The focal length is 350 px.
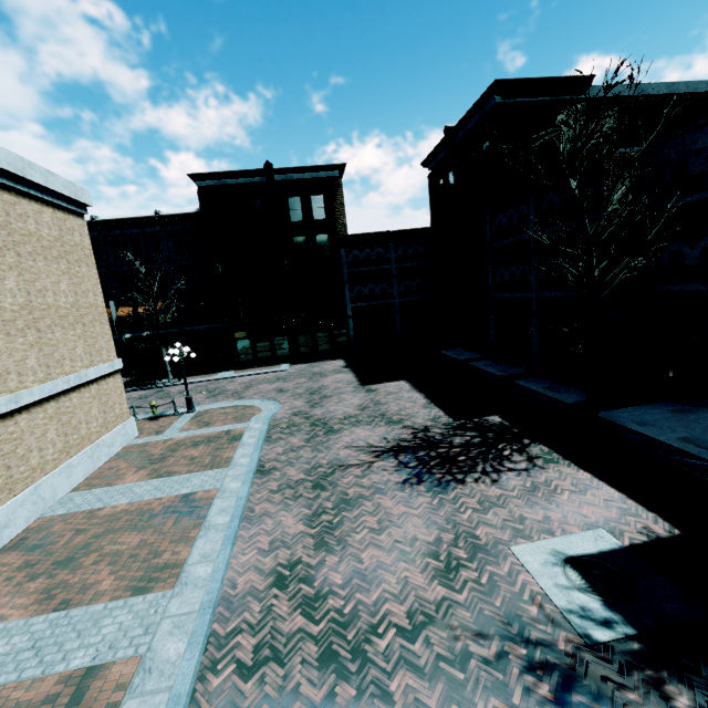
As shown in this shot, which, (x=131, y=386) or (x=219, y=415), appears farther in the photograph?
(x=131, y=386)

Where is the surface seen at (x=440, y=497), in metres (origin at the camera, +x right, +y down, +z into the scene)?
(2.22, 3.65, 9.03)

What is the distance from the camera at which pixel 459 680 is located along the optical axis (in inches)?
191

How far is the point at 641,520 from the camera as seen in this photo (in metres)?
7.45

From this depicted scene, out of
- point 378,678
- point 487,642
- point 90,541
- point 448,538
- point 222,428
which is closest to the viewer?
point 378,678

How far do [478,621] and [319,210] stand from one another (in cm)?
2799

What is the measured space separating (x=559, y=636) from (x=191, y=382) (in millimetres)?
26015

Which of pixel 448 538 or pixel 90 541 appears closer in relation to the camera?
pixel 448 538

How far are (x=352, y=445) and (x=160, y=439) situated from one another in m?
8.43

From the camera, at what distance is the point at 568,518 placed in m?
7.76

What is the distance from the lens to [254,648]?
562cm

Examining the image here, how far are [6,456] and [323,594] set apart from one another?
926 centimetres

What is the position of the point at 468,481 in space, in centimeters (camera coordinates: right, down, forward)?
(310, 346, 958)

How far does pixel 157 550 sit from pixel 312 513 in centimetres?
355

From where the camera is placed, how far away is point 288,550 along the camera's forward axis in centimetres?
773

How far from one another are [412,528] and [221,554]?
13.7 ft

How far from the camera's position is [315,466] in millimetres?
11414

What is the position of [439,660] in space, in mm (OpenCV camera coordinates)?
(1242, 4448, 5129)

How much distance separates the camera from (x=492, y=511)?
8.25 m

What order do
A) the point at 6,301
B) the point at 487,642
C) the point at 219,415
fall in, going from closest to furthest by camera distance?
1. the point at 487,642
2. the point at 6,301
3. the point at 219,415

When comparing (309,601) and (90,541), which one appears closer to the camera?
(309,601)

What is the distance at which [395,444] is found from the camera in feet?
40.6

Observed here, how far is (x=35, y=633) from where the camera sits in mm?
6176
